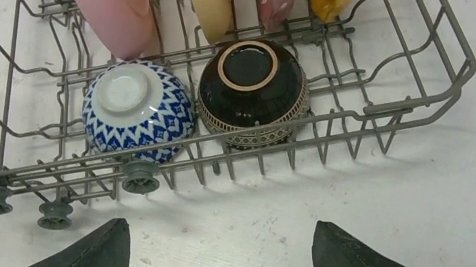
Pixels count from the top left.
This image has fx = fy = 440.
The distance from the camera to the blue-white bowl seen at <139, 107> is 395 millimetres.
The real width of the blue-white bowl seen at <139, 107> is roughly 101 millimetres.
